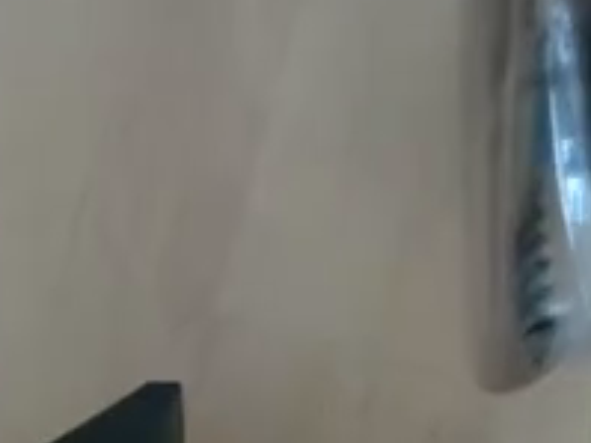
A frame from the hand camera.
**Estimate the real-world distance between pixel 458,34 and pixel 138,72. Give it in centimetres.**
5.0 centimeters.

**How far is pixel 411,435 from me, looking through this camera (centimetres)?**
13.7 centimeters.

**Estimate the true distance between pixel 423,349 and pixel 473,376. Give it in centimetres.**
0.8 centimeters.

**please estimate depth for pixel 81,263
Give it in centimetres.**
13.7 centimeters.

**Looking at this photo, what's the depth of pixel 423,349 (centimetres)?**
14.0 centimeters.

**Give me the range from the camera to pixel 458,34. Give it in centimetres.**
15.2 centimeters.

**what's the real distance pixel 405,129 to pixel 411,435
Give it in centimetres.**
4.6 centimeters.

**So is pixel 473,376 further from the camera than 30 centimeters, would you say? Write 1 for yes and 0 for no.**
0

